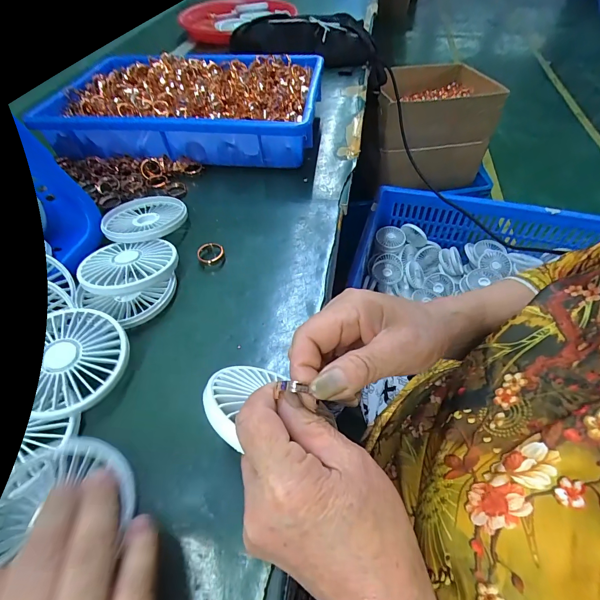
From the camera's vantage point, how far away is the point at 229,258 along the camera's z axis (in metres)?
0.350

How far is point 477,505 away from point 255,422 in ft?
0.367

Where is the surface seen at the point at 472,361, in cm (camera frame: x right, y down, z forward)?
(11.7, 4.1, 22.8)

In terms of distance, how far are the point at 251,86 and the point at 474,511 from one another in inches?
20.59

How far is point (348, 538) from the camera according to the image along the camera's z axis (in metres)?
0.142

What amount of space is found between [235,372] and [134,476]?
0.304 ft

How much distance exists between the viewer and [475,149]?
1.011 m

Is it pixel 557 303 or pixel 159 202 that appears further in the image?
pixel 159 202

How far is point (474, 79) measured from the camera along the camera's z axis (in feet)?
3.490

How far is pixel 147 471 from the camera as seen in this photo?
22.8 centimetres

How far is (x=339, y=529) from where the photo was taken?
0.143 metres

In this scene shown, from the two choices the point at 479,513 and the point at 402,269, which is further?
the point at 402,269

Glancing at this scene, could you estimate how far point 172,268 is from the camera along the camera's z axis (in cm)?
32.3

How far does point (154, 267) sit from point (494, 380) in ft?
0.938

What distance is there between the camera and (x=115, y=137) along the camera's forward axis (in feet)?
1.390

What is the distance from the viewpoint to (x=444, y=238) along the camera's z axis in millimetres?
1003

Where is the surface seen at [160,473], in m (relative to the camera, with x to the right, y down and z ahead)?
(-0.094, 0.117, 0.227)

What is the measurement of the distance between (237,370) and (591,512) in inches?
7.52

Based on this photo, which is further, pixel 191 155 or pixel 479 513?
pixel 191 155

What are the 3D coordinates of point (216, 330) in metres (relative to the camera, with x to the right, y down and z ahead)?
(-0.074, 0.027, 0.298)

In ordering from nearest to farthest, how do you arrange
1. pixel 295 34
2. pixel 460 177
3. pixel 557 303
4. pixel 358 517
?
pixel 358 517
pixel 557 303
pixel 295 34
pixel 460 177

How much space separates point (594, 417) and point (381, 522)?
103 millimetres

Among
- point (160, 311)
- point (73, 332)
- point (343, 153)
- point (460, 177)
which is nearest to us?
point (73, 332)
